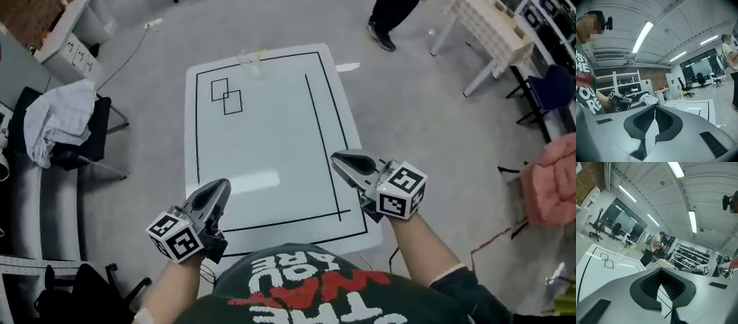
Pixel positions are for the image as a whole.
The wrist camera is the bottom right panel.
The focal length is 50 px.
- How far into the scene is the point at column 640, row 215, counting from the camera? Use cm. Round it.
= 449
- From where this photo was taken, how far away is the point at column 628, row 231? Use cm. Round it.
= 444
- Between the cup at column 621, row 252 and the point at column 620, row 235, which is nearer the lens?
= cup at column 621, row 252
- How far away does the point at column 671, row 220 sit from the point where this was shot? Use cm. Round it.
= 314
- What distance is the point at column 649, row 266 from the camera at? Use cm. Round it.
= 292
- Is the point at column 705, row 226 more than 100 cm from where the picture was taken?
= Yes.
